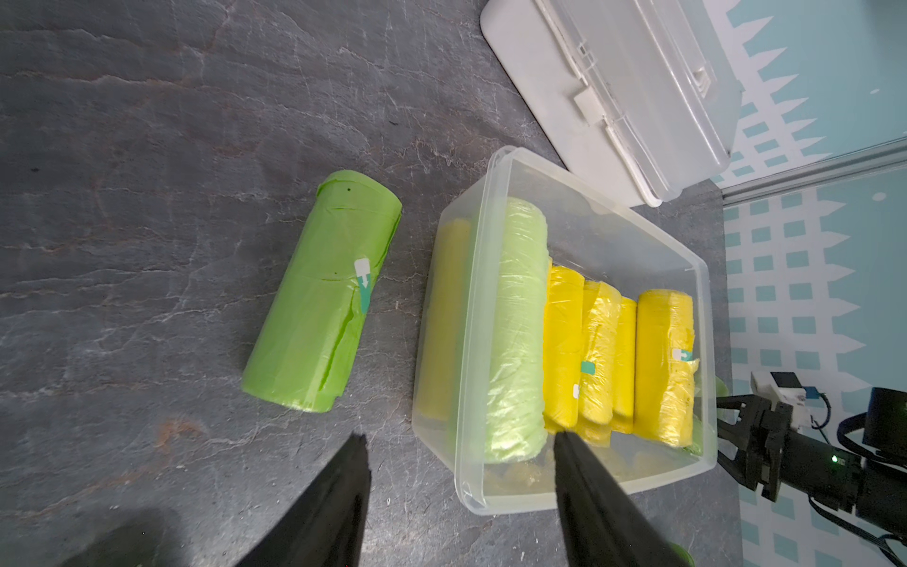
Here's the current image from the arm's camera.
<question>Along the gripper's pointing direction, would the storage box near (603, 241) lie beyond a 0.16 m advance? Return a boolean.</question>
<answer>True</answer>
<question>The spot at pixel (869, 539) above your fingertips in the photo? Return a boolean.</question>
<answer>False.</answer>
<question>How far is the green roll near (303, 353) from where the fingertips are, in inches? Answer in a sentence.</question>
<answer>Measured from the fingertips, the green roll near (303, 353) is 4.0 in away.</answer>
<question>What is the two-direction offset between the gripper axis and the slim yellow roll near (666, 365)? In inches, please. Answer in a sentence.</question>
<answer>In the end effector's frame, pointing the fingers straight at the slim yellow roll near (666, 365) calls for a shift of 7.9 in right and 4.8 in down.</answer>
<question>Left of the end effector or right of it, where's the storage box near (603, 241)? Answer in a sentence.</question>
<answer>Relative to my fingers, the storage box near (603, 241) is on my right.</answer>
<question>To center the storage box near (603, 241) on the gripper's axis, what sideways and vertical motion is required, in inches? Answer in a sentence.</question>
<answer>In the tool frame, pointing the fingers straight at the storage box near (603, 241) calls for a shift of 5.6 in right and 0.9 in down.</answer>
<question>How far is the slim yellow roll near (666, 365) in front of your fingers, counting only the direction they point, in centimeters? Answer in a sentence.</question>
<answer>The slim yellow roll near (666, 365) lies ahead of the gripper tips, along the gripper axis, by 17.4 cm.</answer>
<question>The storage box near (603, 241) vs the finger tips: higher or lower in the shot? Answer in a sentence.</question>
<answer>In the shot, the storage box near (603, 241) appears higher than the finger tips.</answer>
